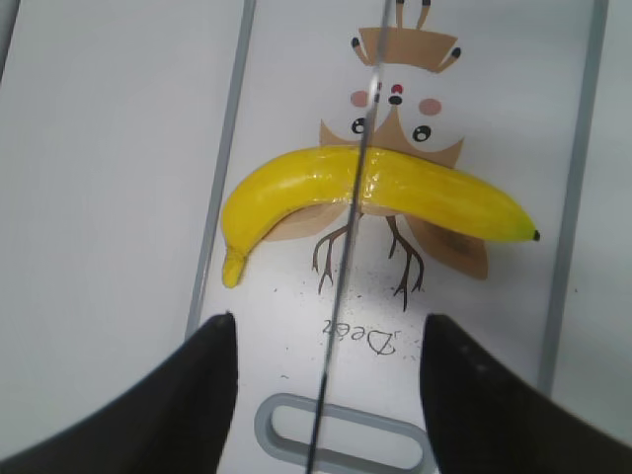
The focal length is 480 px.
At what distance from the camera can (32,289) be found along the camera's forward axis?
345 millimetres

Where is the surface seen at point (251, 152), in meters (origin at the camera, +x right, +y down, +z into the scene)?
(-0.044, -0.046, 0.318)

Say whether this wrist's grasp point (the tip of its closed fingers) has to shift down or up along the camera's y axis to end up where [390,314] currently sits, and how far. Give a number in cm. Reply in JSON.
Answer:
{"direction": "down", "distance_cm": 2.4}

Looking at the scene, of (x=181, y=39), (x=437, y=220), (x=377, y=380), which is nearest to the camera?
(x=437, y=220)

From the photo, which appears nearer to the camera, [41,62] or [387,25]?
[387,25]

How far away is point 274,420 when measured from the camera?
12.15 inches

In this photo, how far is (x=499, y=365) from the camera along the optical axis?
9.0cm

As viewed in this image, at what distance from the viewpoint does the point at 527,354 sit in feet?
0.925

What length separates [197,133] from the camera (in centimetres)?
32.8

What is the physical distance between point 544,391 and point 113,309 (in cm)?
27.8

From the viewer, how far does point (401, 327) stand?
0.964ft

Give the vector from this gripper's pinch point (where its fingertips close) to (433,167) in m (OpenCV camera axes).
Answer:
(0.061, -0.063, 0.149)

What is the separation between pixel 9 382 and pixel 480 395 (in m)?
0.369

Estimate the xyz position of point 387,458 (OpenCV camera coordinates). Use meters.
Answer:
(0.041, 0.143, 0.295)

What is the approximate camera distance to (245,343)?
1.017 feet

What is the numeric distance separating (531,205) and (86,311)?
29.8cm

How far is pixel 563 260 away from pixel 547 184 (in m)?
0.045

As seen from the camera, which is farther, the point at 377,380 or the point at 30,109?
the point at 30,109

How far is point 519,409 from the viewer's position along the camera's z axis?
7.7 centimetres

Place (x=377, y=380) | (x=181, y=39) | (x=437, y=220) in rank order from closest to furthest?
(x=437, y=220) → (x=377, y=380) → (x=181, y=39)

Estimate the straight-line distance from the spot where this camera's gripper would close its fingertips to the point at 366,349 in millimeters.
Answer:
184

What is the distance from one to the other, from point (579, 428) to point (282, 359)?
247 mm

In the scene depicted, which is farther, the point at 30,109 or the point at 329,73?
the point at 30,109

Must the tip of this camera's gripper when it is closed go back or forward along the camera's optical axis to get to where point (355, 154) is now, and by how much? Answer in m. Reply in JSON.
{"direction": "forward", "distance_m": 0.153}

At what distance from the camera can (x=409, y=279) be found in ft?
0.967

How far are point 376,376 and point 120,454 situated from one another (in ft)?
0.811

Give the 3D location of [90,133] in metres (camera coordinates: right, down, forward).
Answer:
(-0.160, -0.062, 0.343)
